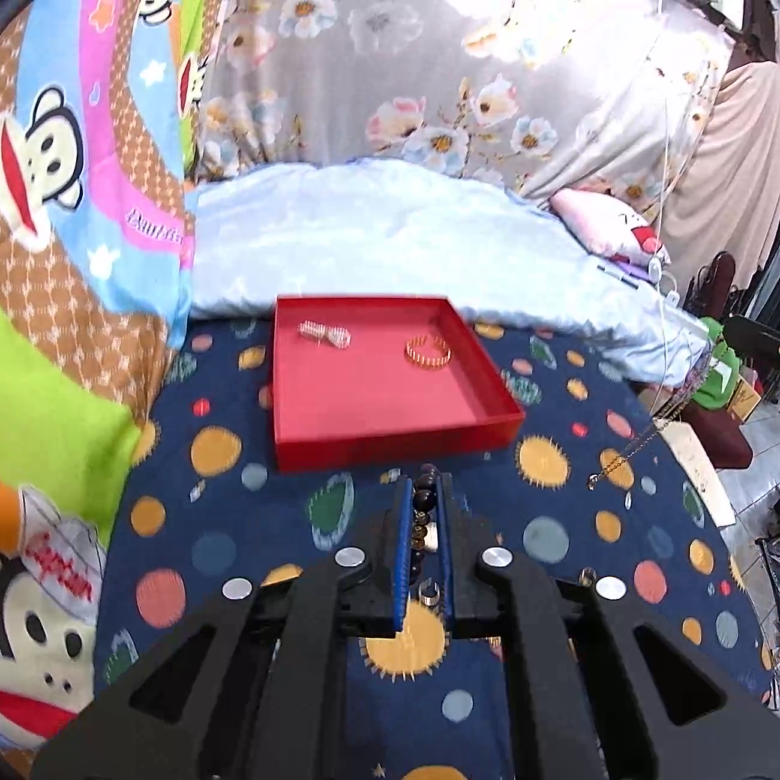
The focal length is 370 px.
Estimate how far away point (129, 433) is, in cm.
28.5
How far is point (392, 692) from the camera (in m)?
0.194
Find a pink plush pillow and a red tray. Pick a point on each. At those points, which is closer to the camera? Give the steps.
Pink plush pillow: at (611, 231), depth: about 99.1 cm
Red tray: at (354, 404), depth: about 39.4 cm
Depths: 39.4 < 99.1
Closer to the camera: red tray
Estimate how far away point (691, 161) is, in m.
0.916
